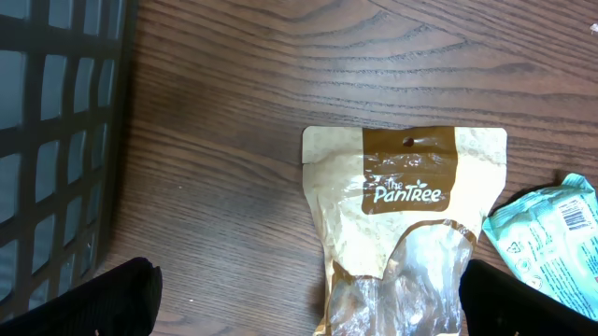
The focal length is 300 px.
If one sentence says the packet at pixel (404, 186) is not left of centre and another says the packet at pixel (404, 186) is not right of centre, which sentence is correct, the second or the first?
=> the first
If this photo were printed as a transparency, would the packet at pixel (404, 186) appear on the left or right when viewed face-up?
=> right
